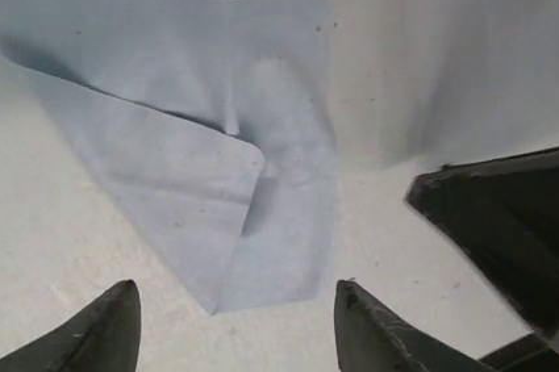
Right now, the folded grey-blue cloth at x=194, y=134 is 3.5 inches from the gripper tips.
